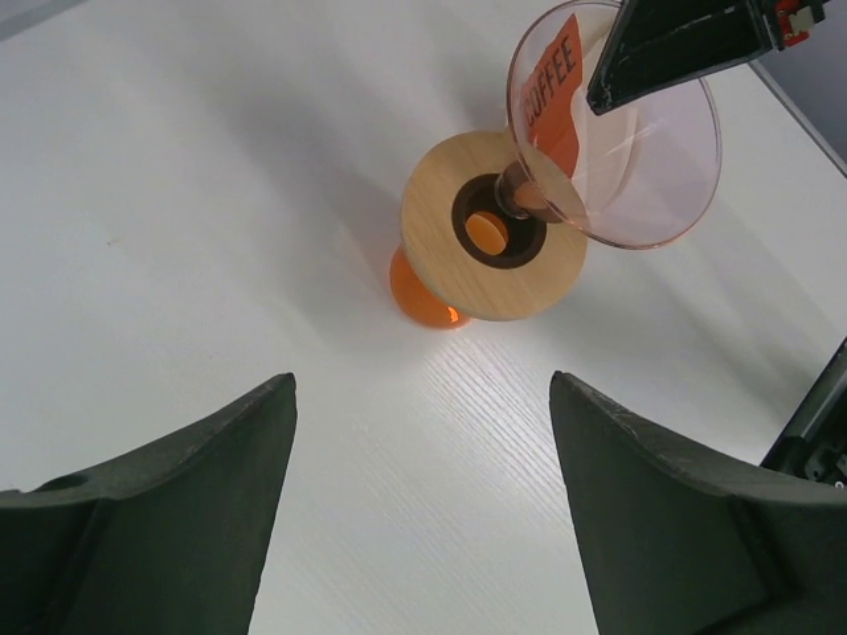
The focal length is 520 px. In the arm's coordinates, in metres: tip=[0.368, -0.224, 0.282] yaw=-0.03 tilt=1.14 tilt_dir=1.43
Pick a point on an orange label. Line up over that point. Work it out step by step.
Orange label: pixel (548, 91)
Spot straight below the gripper: (344, 425)
Error right in the image ≈ 0.088 m
Error up in the image ≈ 0.170 m
Image right, in the arm's axes = (cos(yaw), sin(yaw)) = (cos(-0.03), sin(-0.03)) = (1.000, -0.030)
Image up, in the arm's axes = (-sin(yaw), cos(yaw)) = (0.030, 1.000)
Move = error right × image right + error up × image up = 0.088 × (1.000, -0.030) + 0.170 × (0.030, 1.000) = (0.093, 0.167) m
Target = tip + move = (0.368, -0.224) + (0.093, 0.167) = (0.461, -0.057) m
Distance to move = √(0.093² + 0.167²) = 0.191 m
Lined up to begin with (within 0.02 m)? 0.191 ≥ 0.02, so no
